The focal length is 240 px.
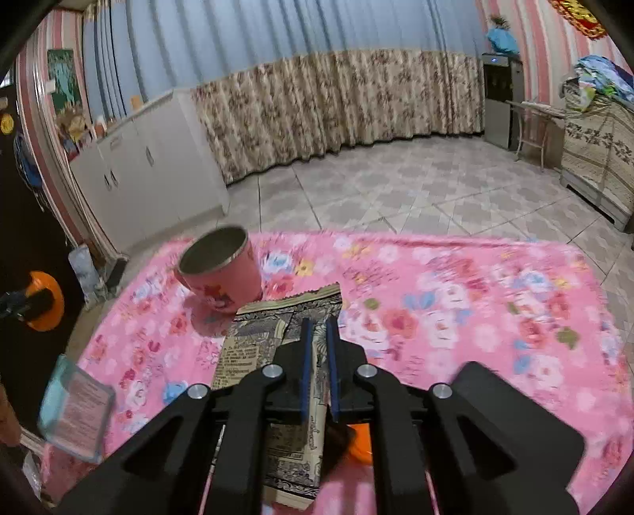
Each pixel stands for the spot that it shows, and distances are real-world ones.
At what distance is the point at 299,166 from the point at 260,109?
61.7 cm

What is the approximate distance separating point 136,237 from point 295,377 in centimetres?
189.0

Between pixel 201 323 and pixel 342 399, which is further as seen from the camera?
pixel 201 323

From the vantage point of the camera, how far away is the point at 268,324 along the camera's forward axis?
15.0 cm

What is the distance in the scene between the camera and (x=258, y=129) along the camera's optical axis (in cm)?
180.1

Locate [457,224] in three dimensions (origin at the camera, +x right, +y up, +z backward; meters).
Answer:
(0.666, 0.173, -1.030)

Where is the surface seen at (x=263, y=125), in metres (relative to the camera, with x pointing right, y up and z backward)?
(-0.456, 1.126, -1.788)

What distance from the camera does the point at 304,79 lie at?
5.183ft

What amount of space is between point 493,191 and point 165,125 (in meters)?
2.015

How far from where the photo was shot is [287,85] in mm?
1598

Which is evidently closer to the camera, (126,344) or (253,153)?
(126,344)

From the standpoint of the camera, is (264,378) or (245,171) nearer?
(264,378)

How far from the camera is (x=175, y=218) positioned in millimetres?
1445

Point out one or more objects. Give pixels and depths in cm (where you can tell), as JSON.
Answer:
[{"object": "crinkled snack wrapper", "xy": [262, 341], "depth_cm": 14.5}, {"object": "light blue leaflet", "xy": [75, 412]}]

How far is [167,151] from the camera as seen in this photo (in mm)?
1164

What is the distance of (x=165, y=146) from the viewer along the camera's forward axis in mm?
1140

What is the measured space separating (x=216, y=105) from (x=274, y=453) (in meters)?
2.134

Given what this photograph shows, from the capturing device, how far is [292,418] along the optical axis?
2.42 inches
